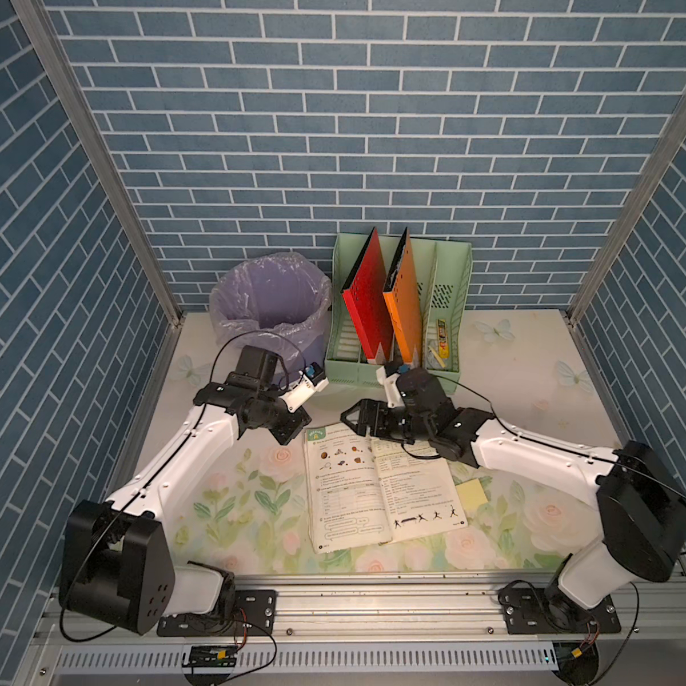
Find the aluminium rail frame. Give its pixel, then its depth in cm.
(374, 629), 74.0 cm
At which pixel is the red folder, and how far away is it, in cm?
(367, 295), 87.3 cm
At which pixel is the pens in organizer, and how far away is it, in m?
(442, 325), 1.190 m
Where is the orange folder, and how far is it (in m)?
(401, 295), 0.890 m
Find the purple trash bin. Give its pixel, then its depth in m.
(280, 300), 1.013 m
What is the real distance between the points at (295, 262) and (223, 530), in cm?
58.5
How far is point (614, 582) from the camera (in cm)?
55.1
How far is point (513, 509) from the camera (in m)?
0.876
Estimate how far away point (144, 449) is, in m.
0.961
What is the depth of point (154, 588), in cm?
42.9
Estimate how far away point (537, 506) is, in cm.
88.1
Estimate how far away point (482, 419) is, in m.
0.631
